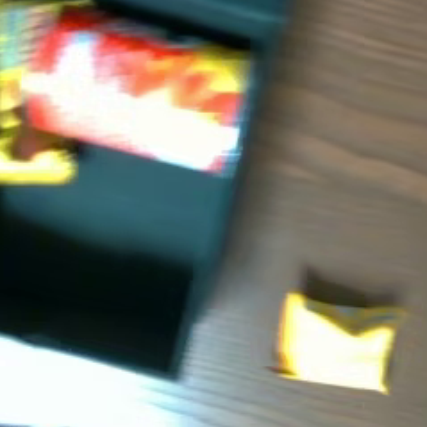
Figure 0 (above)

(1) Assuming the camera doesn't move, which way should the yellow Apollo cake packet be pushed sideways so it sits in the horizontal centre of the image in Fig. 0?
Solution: Left
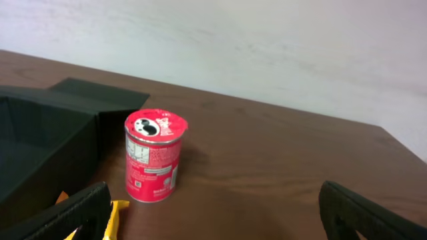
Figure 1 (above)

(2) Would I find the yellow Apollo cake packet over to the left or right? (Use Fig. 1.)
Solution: Left
